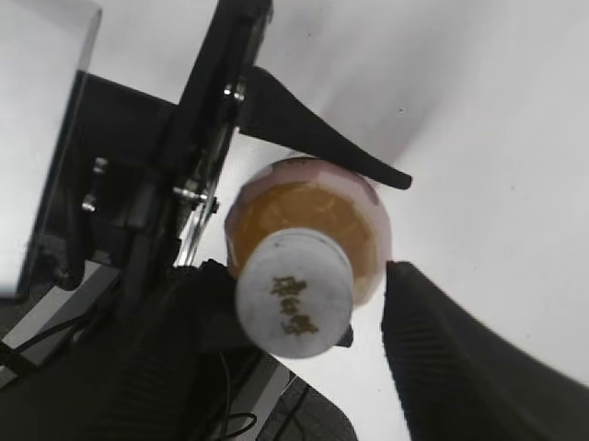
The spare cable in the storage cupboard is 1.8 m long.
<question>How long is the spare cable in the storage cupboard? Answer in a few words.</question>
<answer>1.8 m</answer>
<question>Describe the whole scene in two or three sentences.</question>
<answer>A bottle with a round white cap and an amber-coloured upper part sits between dark gripper fingers. The cap has brown markings on top, and a plain pale surface lies behind it. Black gripper parts with metal screws fill the left side, with some cables and metal framing at the lower left.</answer>
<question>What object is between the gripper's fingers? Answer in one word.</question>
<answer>Bottle</answer>
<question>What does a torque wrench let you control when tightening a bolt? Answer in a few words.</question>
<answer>How much torque is applied</answer>
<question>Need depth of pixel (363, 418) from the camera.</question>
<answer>35 centimeters</answer>
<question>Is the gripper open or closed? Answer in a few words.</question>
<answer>Open, with its fingers apart</answer>
